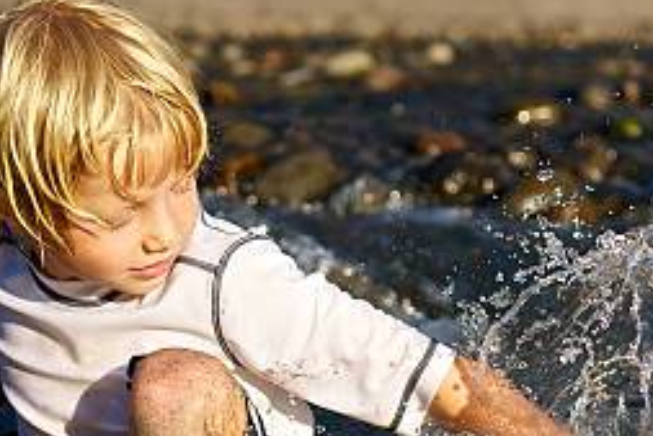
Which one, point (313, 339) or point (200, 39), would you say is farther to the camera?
point (200, 39)

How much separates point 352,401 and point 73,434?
56 centimetres

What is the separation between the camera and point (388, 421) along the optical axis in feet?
10.7

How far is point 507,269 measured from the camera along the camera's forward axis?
18.8 feet

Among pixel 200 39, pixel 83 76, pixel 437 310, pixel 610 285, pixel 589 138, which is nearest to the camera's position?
pixel 83 76

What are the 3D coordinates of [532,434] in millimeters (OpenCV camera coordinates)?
(375, 394, 3322)

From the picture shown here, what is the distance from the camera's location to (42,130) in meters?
3.06

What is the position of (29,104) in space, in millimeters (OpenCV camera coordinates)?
(-485, -185, 3061)

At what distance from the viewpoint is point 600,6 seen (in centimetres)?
2150

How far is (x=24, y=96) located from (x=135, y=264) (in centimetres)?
34

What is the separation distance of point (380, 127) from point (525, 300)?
4.31 metres

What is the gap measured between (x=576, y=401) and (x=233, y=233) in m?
1.00

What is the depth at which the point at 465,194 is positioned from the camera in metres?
6.97

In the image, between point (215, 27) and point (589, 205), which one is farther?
point (215, 27)

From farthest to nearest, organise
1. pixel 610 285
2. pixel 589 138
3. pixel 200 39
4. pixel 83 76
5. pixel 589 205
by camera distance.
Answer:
pixel 200 39, pixel 589 138, pixel 589 205, pixel 610 285, pixel 83 76

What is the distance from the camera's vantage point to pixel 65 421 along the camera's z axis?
344 cm

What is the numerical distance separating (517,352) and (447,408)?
3.07ft

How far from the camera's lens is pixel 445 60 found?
1224 centimetres

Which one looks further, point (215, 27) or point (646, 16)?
point (646, 16)

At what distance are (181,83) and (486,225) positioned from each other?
10.8 feet

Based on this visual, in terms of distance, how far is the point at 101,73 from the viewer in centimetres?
307

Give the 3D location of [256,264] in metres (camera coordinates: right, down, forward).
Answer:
(-0.12, 0.08, 3.28)

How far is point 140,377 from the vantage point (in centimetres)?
314
